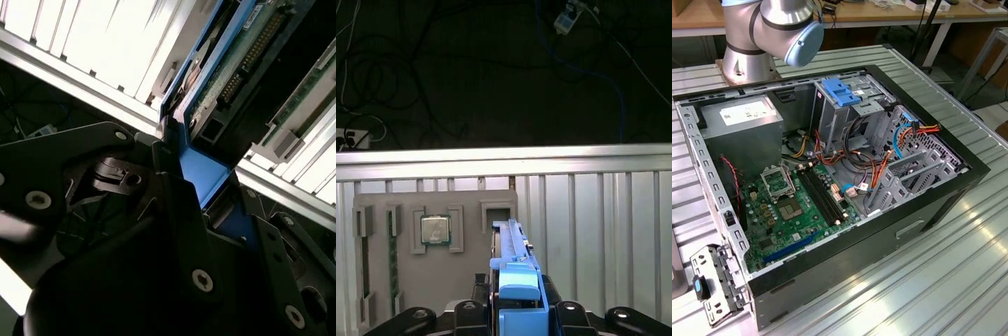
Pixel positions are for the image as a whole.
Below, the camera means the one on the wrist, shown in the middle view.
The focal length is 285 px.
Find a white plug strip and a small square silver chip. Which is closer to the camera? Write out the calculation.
White plug strip: pixel (339, 133), depth ≈ 114.1 cm
Small square silver chip: pixel (436, 230), depth ≈ 34.9 cm
Compare the depths: 34.9 < 114.1
Closer: small square silver chip
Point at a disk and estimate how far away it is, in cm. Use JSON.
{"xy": [510, 248], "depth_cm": 17.8}
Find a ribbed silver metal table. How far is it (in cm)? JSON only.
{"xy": [627, 230], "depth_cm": 38.7}
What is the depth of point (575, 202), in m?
0.38
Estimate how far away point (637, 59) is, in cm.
123.9
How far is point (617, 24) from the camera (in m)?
1.22
